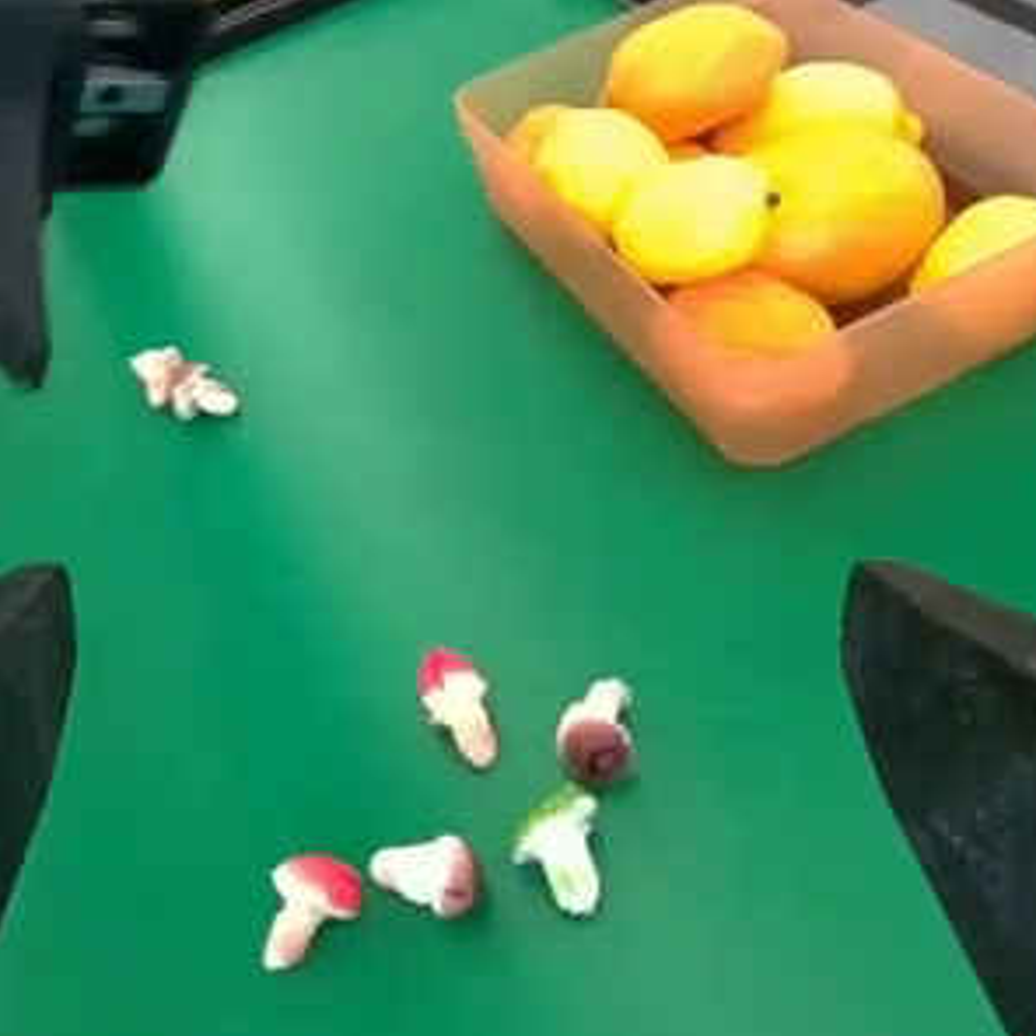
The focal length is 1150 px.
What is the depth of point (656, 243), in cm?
44.8
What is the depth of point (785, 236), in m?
0.454
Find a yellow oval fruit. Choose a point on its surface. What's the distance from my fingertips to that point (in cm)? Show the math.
Where the fingertips would meet: pixel (468, 623), depth ≈ 10.9 cm
Yellow oval fruit: pixel (698, 61), depth ≈ 50.5 cm
Forward = object depth - fingertip depth = 50.5 - 10.9 = 39.6 cm
Right of the fingertips ≈ 14.0 cm
Down from the fingertips ≈ -18.1 cm
Straight-line distance = √(forward² + right² + down²) = √(39.6² + 14.0² + (-18.1)²) = 45.7 cm
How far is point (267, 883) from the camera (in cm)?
38.5
